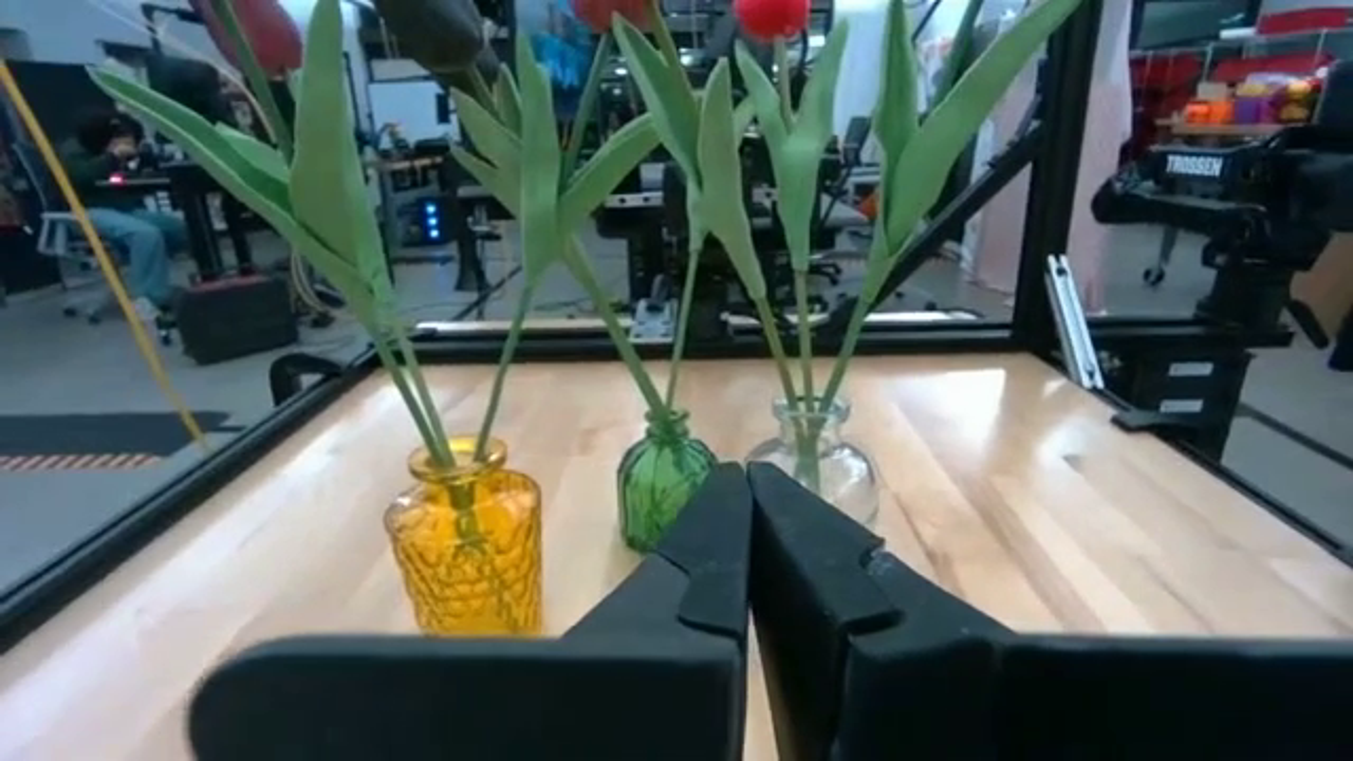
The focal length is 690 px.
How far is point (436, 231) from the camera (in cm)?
521.8
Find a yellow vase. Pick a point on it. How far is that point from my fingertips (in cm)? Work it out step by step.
Where the fingertips would meet: at (745, 507), depth ≈ 11.0 cm
Yellow vase: at (461, 521), depth ≈ 31.5 cm
Forward = object depth − fingertip depth = 31.5 − 11.0 = 20.5 cm
Right of the fingertips ≈ -11.1 cm
Down from the fingertips ≈ 4.3 cm
Straight-line distance = √(forward² + right² + down²) = √(20.5² + (-11.1)² + 4.3²) = 23.7 cm
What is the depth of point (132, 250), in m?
3.98
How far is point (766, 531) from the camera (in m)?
0.08
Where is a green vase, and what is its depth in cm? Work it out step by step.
Location: (664, 468)
Edge pixels: (620, 527), (686, 432)
Apparent size = √((686 − 620)² + (527 − 432)²) = 116 px
Real size ≈ 7.2 cm
Depth = focal length × real size / apparent size = 690 × 7.2 / 116 = 42.8 cm
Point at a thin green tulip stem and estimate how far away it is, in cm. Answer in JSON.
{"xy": [523, 309], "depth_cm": 30.4}
